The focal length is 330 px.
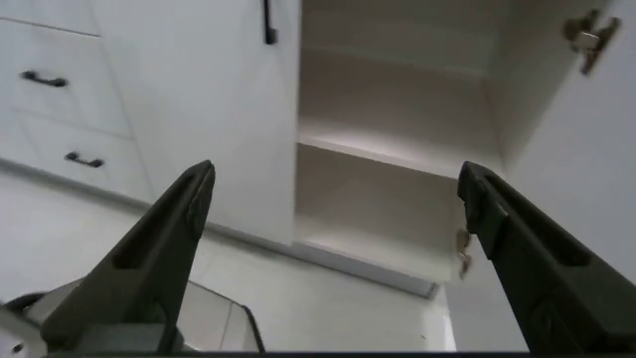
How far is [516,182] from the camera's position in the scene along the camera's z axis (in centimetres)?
48.7

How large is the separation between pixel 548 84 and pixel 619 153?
177 millimetres

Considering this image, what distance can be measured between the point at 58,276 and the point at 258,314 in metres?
0.539

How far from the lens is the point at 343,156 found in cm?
94.2

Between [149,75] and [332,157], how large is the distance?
1.672 ft

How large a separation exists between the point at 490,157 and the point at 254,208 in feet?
1.598

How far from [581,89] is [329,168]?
0.610 meters

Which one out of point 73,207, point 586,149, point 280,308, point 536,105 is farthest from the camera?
point 73,207

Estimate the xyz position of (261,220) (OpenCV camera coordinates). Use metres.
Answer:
(-0.125, 0.093, 0.753)

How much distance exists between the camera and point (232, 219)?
0.789m

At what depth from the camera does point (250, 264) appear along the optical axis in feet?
2.796

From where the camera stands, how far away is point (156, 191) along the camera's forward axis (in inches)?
32.49

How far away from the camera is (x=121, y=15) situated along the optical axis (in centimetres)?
54.8

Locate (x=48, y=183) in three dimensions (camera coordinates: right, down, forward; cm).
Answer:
(-87.6, 1.0, 105.2)

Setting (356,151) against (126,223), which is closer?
(356,151)

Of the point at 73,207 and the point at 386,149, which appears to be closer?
the point at 386,149

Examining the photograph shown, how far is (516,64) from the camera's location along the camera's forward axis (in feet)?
1.932

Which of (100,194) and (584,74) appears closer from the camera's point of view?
(584,74)

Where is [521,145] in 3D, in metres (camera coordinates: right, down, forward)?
(0.317, -0.053, 0.495)

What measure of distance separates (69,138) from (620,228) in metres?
1.072

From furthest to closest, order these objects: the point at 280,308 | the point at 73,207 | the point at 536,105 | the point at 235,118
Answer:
1. the point at 73,207
2. the point at 280,308
3. the point at 235,118
4. the point at 536,105

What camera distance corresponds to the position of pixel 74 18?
1.927 ft

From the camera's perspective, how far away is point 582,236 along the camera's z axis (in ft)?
1.117
